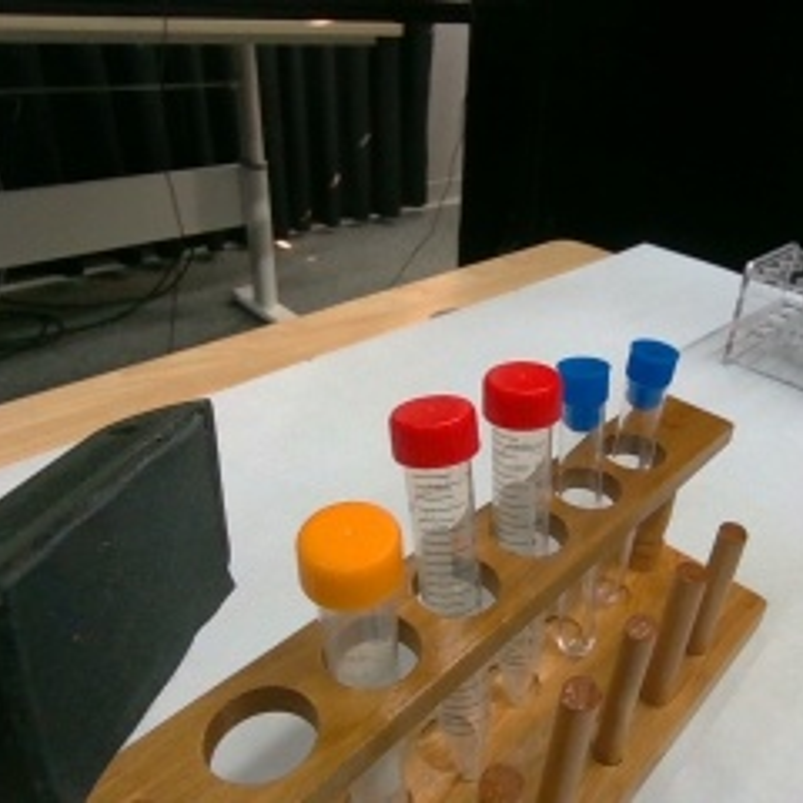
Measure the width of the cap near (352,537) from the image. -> I'd say 2.2 centimeters.
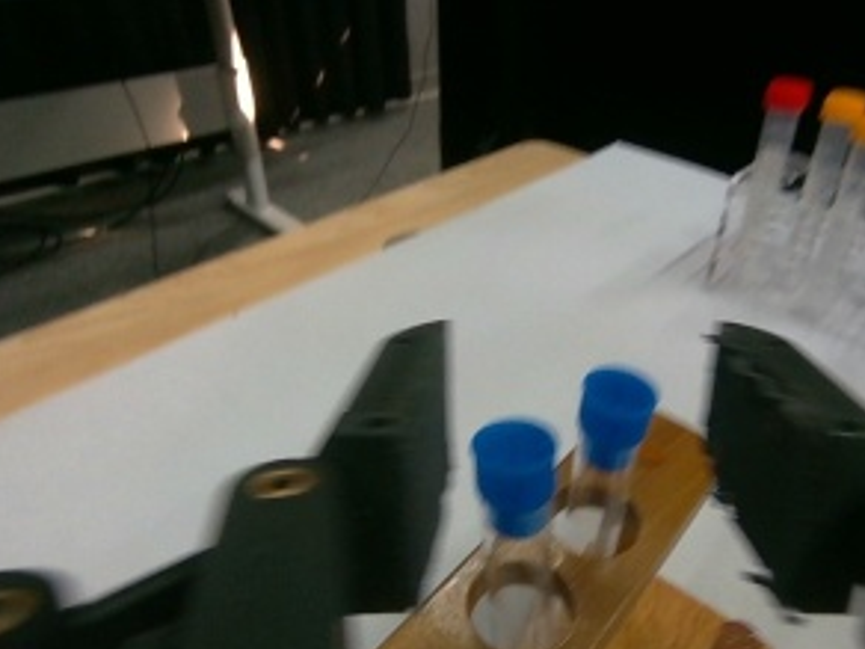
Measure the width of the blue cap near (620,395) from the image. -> I'd say 1.4 centimeters.
